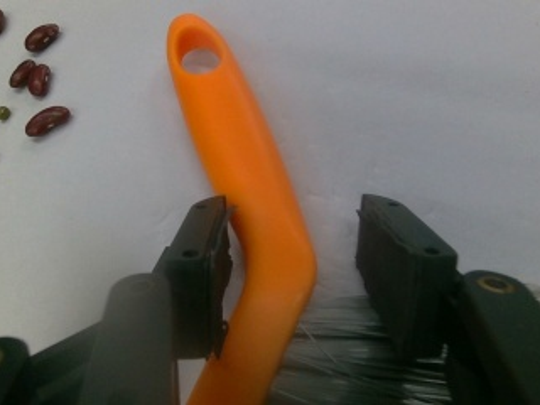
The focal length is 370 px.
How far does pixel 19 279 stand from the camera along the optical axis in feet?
0.378

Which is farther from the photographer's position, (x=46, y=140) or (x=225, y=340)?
(x=46, y=140)

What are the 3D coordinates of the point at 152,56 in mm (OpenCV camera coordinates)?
(-49, -61, 150)

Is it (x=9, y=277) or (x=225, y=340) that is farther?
(x=9, y=277)

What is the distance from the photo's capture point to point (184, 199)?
123mm

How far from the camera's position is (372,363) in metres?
0.082

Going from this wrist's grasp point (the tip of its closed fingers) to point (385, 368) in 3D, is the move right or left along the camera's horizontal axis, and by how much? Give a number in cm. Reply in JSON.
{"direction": "right", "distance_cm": 1.9}

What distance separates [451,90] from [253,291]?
0.344ft

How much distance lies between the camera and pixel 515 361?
49mm

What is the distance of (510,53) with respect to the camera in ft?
0.456

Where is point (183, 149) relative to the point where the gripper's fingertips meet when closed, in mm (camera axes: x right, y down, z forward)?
(-37, -25, 18)

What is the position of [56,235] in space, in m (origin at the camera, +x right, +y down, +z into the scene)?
(-0.072, 0.011, 0.121)

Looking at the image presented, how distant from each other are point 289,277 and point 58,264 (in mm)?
79

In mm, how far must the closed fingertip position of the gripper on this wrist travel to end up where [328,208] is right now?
15

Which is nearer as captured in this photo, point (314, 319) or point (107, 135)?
point (314, 319)

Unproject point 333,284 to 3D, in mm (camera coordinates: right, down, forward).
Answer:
(18, 23, 104)

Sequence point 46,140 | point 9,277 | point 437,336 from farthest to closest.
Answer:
point 46,140
point 9,277
point 437,336

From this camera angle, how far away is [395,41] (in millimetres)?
145

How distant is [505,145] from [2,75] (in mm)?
198

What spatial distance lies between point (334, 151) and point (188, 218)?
0.063 meters

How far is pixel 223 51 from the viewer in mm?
125

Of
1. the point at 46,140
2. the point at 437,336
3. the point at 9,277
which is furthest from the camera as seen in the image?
the point at 46,140

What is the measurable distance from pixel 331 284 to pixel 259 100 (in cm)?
7.3

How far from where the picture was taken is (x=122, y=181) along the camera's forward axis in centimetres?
12.7

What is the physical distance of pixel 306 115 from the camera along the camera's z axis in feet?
0.439

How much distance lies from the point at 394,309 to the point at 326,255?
3.9cm

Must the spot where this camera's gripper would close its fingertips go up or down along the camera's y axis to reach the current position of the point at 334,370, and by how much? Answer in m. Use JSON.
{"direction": "down", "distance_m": 0.031}
